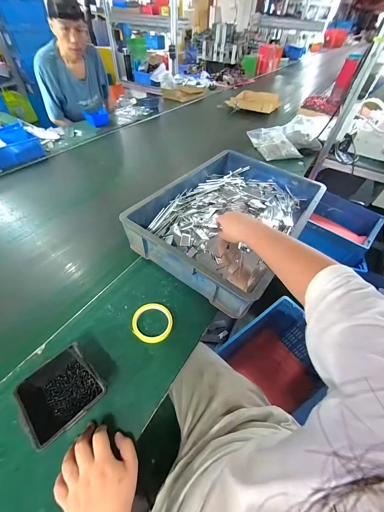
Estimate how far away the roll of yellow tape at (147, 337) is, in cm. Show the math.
Edges: (131, 323), (173, 323)
Physical size ≈ 10.2 cm
Apparent size = 173 - 131 = 42 px
Focal length ≈ 210 px
Depth = focal length × physical size / apparent size = 210 × 10.2 / 42 = 51.0 cm
